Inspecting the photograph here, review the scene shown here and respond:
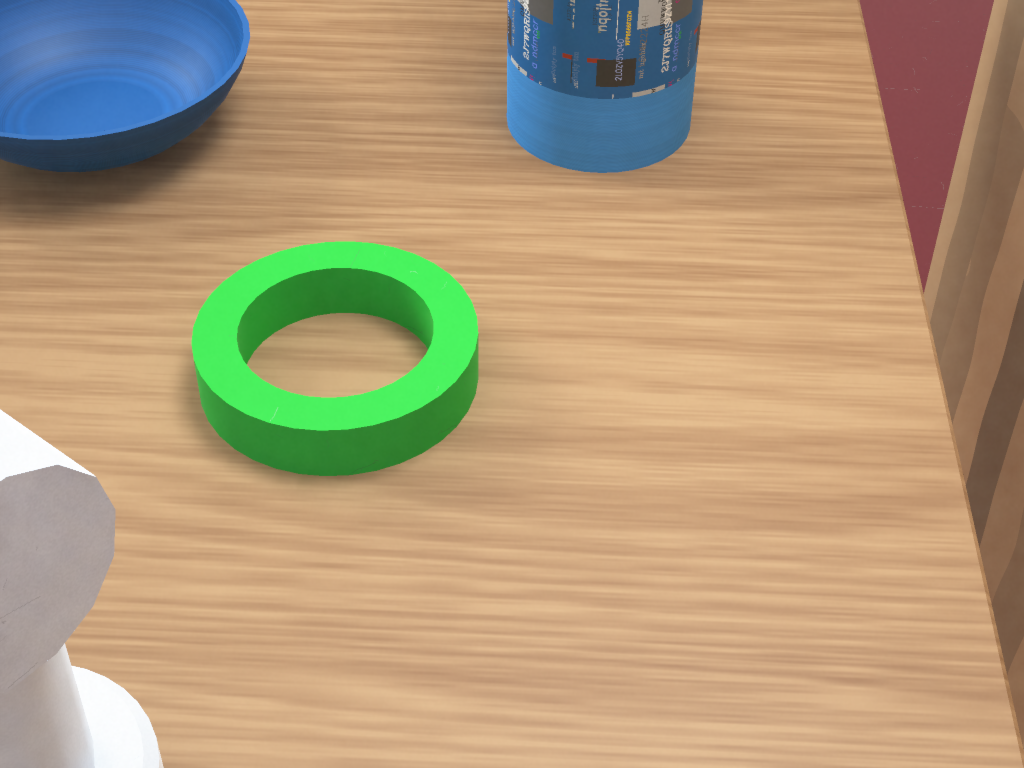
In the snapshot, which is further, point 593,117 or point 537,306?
point 593,117

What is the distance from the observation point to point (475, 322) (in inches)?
24.85

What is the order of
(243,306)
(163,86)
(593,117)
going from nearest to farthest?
(243,306) < (593,117) < (163,86)

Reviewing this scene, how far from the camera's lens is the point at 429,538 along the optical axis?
0.582 meters

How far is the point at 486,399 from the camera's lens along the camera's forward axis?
63.4cm

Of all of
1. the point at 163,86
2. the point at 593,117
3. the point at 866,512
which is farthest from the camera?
the point at 163,86

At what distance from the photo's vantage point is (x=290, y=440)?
1.945 ft

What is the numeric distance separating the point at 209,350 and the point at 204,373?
1.3cm

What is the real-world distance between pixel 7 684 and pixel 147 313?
29.7 cm

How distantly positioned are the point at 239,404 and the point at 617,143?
233mm

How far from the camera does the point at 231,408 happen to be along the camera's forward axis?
1.959 ft

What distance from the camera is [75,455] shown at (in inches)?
24.02

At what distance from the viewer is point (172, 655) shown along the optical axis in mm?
543

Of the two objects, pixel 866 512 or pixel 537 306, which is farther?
pixel 537 306

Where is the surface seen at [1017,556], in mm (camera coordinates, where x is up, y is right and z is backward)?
(-96, 281, -900)

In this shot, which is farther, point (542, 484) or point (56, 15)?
point (56, 15)

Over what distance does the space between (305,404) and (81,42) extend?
0.981ft

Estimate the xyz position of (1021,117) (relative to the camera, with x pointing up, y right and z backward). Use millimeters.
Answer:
(152, 291, -924)

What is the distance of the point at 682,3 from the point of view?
2.295ft

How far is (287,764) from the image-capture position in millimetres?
512

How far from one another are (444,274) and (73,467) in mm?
291

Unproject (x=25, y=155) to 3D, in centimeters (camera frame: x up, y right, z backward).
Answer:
(9.8, -20.9, -69.6)

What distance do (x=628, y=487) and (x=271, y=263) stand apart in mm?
175
